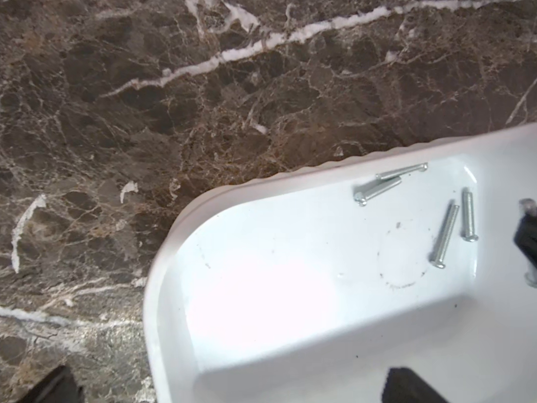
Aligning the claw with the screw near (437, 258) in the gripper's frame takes 0.146 m right and 0.054 m down.
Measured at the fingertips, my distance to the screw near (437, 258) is 0.202 m.
